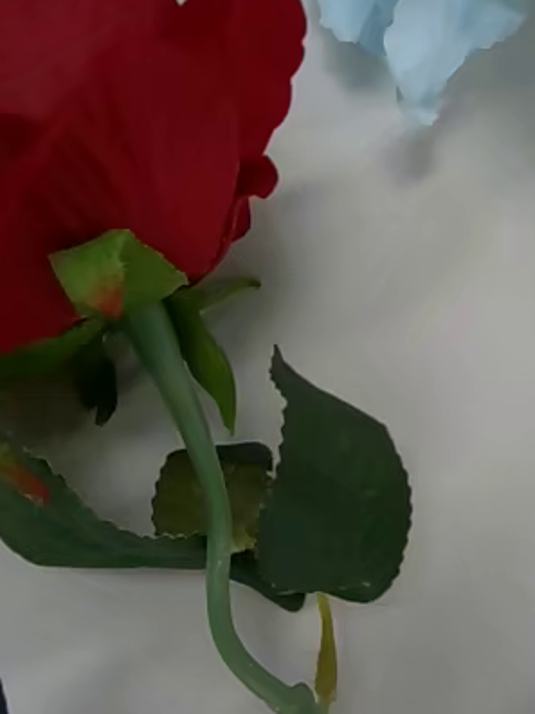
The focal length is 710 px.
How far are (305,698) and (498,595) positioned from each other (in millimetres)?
57

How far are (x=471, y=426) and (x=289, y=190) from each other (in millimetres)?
76

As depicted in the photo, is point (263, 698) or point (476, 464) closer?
point (263, 698)

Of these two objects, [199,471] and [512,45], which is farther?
[512,45]

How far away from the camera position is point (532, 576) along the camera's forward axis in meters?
0.18

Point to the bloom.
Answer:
[78,110]

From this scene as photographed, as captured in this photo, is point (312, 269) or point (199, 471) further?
point (312, 269)

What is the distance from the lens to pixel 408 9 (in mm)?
149

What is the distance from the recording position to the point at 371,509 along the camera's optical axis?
134 millimetres

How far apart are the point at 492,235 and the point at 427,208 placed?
20 mm

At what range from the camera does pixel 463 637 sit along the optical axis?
0.560ft

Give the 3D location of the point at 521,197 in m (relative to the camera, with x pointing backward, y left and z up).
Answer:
(-0.193, -0.071, 0.045)

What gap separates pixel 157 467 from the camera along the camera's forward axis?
0.526 ft

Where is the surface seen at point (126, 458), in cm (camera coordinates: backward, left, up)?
(-16.0, 3.1, -2.2)

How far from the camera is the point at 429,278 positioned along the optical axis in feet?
0.60

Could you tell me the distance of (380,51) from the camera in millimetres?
174

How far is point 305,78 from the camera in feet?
0.60
